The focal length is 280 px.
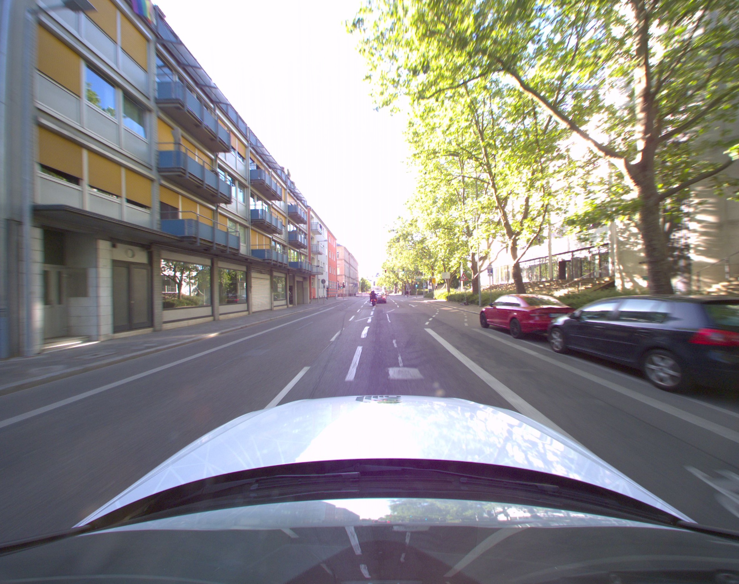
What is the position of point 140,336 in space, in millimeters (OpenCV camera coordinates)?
(-8455, 1653, 9985)

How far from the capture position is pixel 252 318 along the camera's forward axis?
1673cm

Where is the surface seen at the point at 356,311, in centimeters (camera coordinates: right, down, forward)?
(-133, 159, 2072)

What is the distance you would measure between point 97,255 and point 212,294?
6.31m

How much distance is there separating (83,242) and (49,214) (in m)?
1.86

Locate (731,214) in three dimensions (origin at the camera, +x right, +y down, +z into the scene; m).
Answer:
(17.19, -3.61, 13.33)

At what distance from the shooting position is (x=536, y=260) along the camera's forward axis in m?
38.0

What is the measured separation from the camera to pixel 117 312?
31.1 ft

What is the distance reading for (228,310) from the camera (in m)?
16.4

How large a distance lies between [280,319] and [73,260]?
9.64 m

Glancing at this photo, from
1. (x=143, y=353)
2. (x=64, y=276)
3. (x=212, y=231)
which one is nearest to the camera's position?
(x=143, y=353)

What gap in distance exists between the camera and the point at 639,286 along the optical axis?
11.4m

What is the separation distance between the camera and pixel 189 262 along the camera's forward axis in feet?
43.3

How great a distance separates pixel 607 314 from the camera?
18.1 feet

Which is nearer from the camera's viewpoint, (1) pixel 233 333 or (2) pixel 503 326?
(2) pixel 503 326

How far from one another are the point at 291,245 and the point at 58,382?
24.1 meters

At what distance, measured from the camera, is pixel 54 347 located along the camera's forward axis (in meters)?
7.79

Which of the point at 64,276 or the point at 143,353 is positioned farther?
the point at 64,276

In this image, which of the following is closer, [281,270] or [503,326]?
[503,326]

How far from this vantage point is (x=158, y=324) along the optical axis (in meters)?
11.1

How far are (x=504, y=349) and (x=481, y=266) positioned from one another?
16.4 metres

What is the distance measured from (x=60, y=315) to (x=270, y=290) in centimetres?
1445

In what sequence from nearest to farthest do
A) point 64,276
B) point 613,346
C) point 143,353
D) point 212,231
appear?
1. point 613,346
2. point 143,353
3. point 64,276
4. point 212,231
